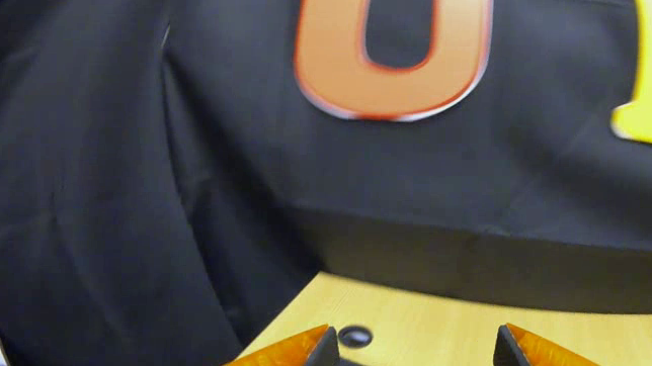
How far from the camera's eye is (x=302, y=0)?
16.26 inches

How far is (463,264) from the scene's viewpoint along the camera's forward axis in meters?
0.448

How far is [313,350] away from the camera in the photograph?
0.119 meters

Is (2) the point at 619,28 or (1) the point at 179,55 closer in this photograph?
(2) the point at 619,28

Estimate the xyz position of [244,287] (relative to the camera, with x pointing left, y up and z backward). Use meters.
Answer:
(0.186, -0.243, -0.649)

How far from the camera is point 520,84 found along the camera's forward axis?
1.108 feet

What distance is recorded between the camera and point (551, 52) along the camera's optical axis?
0.305m

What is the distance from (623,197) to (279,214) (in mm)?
554

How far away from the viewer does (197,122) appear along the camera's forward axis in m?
0.562

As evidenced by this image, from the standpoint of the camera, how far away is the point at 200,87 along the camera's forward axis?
538 millimetres

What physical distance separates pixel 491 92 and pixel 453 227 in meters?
0.224

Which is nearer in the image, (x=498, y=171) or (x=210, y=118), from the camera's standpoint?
(x=498, y=171)

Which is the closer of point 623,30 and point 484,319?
point 623,30

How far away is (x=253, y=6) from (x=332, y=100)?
0.239m

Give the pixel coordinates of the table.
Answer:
(490, 332)

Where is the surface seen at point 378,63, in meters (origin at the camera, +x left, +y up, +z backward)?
(-0.059, 0.181, -0.401)

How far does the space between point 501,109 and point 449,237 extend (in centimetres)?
22.2

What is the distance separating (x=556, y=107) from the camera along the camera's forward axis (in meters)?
0.324
